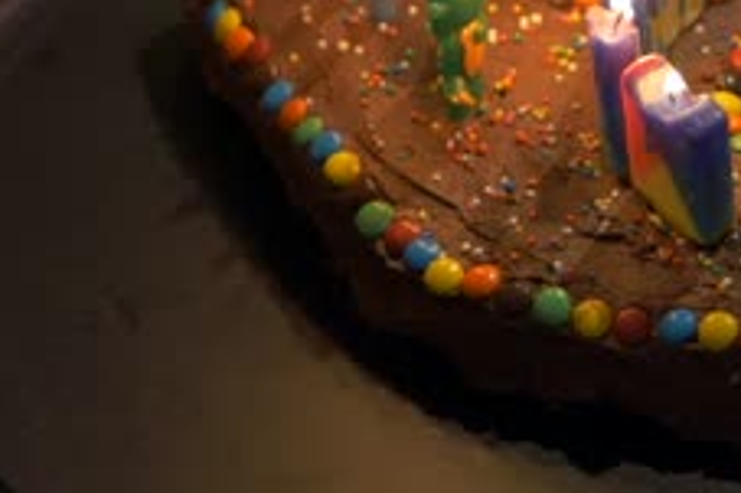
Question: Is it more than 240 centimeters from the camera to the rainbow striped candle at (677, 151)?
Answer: no

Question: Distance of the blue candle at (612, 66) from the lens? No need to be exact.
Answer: 104 centimeters

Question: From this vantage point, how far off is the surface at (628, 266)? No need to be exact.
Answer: 102 centimeters

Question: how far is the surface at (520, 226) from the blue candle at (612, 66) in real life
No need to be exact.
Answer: 6 centimeters

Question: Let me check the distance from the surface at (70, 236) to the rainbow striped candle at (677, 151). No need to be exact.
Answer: 23 centimeters

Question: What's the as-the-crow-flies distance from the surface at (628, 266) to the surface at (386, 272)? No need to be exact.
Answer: 8 centimeters

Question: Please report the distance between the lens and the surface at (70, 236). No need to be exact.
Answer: 109 centimeters

